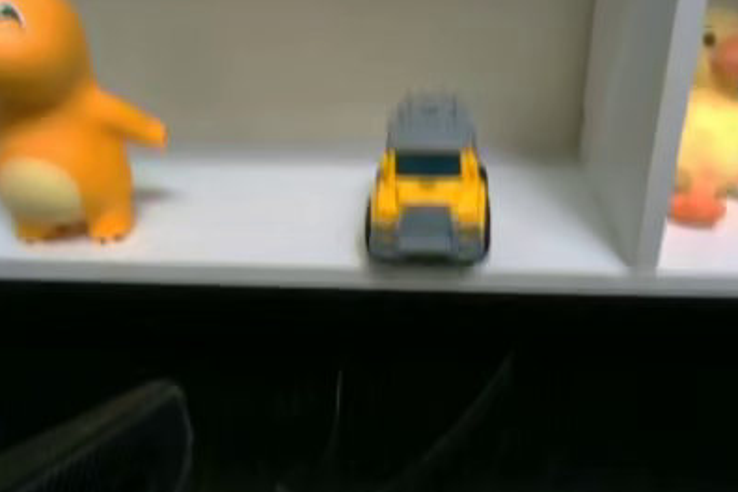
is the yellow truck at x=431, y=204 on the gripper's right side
No

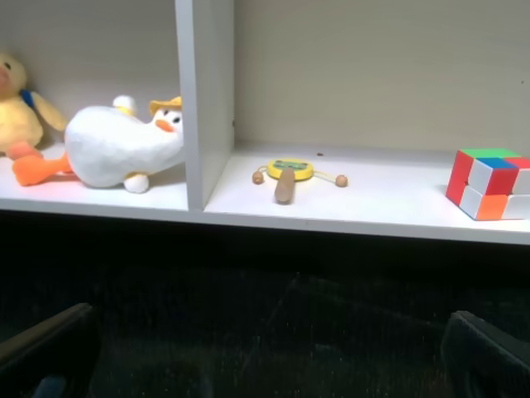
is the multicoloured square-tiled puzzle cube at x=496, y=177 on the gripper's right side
Yes

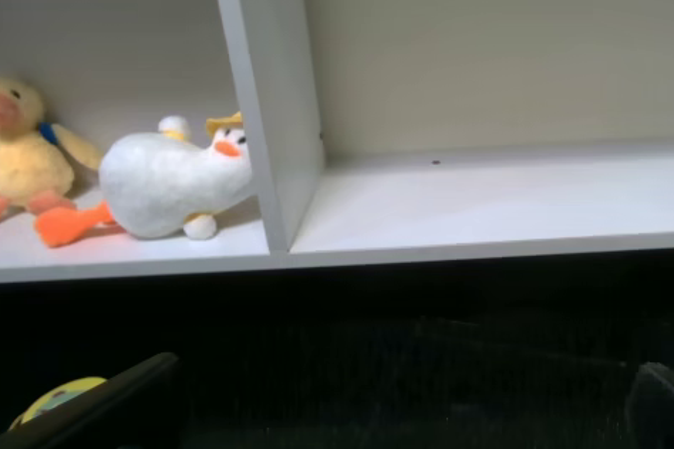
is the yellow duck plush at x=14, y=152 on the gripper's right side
No

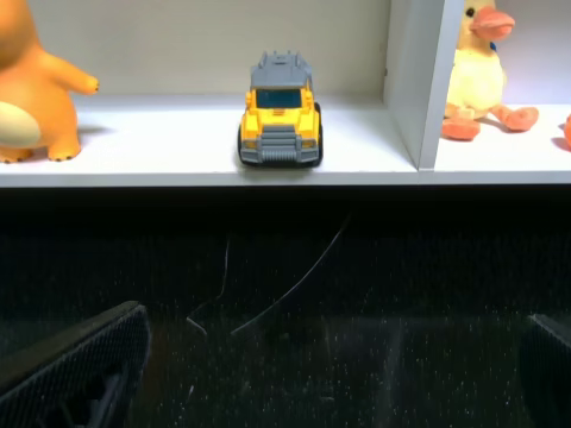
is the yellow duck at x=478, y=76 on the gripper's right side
Yes

